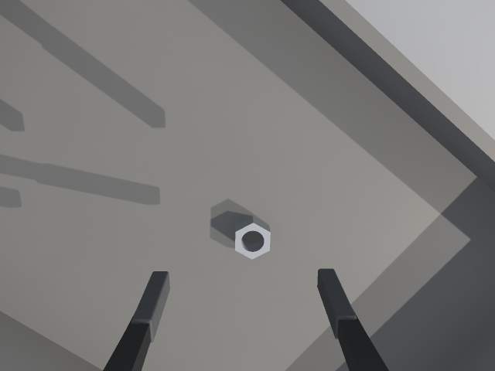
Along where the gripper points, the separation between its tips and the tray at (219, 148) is 0.047 metres.
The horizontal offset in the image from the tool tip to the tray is 0.011 metres left.
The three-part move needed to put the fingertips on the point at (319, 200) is 0.036 metres right, 0.014 metres up and 0.048 metres forward.
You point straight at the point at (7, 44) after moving 0.096 metres left and 0.083 metres up.
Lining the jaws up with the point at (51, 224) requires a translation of 0.090 metres left and 0.003 metres up.
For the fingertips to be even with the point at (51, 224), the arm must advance 0.047 metres.
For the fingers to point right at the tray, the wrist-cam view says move up.
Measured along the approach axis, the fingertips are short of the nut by 0.044 metres.
